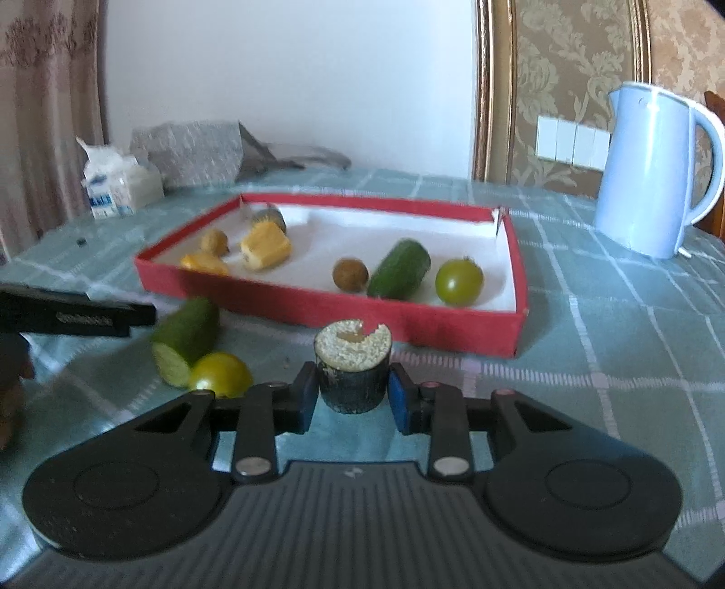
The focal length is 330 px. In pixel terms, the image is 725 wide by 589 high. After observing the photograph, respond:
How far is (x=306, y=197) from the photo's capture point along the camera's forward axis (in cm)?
38.7

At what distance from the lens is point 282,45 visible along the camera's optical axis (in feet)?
2.260

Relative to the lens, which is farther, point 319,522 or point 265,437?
point 265,437

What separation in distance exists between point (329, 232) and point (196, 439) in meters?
0.311

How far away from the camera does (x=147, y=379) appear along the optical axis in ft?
0.601

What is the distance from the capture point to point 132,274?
30.3 centimetres

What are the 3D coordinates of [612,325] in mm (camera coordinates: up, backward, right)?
(-31, -215, 213)

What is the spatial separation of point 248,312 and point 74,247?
1.285 feet

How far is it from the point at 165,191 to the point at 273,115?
0.370 metres

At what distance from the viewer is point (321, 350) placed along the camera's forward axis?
134 millimetres

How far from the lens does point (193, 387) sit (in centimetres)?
15.4

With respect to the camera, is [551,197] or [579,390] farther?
[551,197]

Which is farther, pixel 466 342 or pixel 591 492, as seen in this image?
pixel 466 342

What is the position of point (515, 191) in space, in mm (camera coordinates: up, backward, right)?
(169, -532, 289)

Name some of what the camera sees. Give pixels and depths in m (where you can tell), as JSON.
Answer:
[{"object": "red box", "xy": [408, 317], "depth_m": 0.194}, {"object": "pale blue kettle", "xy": [648, 177]}]

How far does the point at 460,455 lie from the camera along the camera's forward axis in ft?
0.198

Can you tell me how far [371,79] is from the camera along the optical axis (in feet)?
2.260

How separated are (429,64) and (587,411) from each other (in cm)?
75.8
